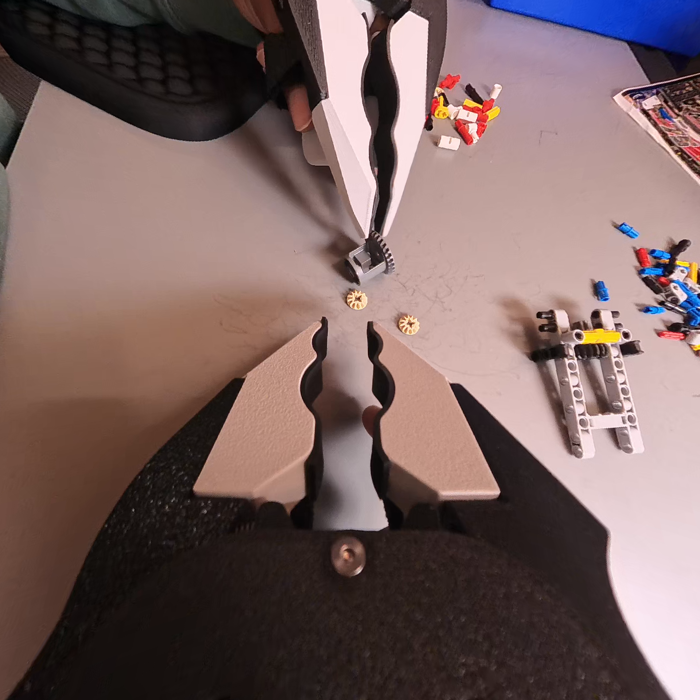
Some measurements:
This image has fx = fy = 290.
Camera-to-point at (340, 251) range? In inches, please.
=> 7.6
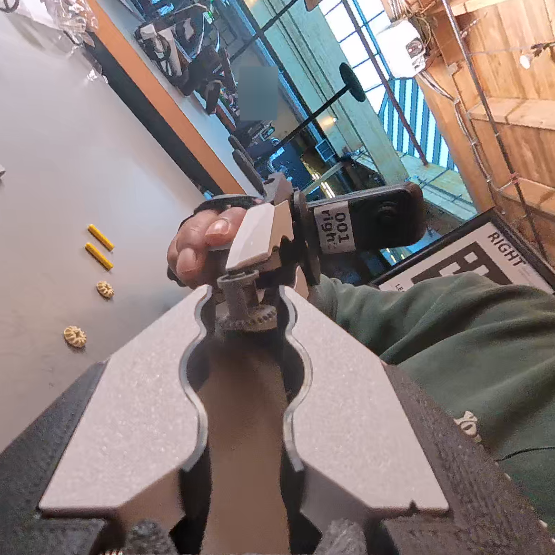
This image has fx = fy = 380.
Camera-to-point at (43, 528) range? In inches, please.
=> 2.1
